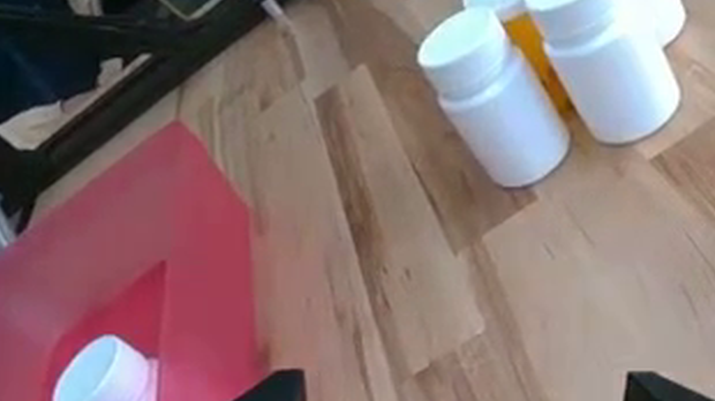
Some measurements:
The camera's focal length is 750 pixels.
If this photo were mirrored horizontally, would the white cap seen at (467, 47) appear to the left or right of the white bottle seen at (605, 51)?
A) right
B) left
A
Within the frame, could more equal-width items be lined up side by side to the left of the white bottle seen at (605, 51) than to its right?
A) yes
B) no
A
